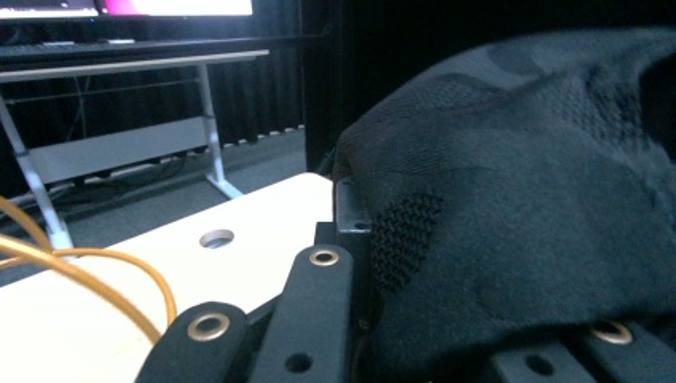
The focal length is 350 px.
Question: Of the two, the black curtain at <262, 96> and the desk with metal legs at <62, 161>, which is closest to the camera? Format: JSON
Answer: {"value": "desk with metal legs"}

